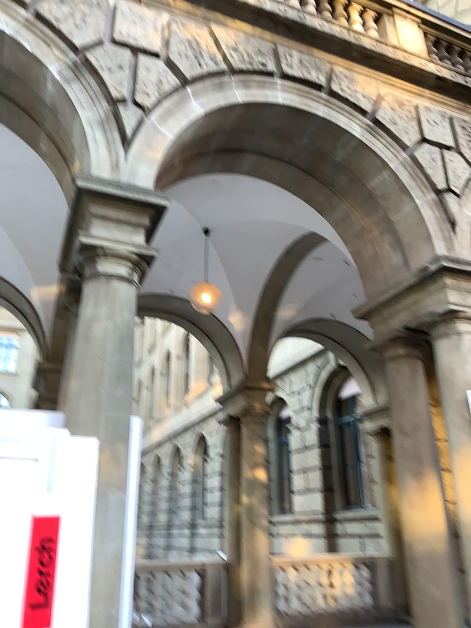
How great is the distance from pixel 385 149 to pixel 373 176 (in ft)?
0.86

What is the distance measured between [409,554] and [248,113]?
13.2 ft

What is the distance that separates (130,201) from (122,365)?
110cm

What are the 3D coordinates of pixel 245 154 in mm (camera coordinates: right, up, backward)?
(100, 1410, -4820)

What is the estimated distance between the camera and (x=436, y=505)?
4426 millimetres

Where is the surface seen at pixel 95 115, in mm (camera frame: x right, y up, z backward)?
(-1002, 1387, -3773)

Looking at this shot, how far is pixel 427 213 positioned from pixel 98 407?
11.1ft

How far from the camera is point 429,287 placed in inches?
183

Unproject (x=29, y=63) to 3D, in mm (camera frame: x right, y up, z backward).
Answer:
(-1490, 1771, -3799)

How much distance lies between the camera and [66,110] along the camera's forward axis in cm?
388

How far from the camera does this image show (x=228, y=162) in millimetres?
4844

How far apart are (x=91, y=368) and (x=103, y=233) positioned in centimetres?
88

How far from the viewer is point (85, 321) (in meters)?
3.31

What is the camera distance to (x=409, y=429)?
15.5ft

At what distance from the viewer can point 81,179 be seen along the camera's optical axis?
11.8ft

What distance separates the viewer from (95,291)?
3.31m

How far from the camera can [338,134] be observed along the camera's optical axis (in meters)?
4.78

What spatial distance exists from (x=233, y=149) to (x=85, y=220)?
1.83 meters
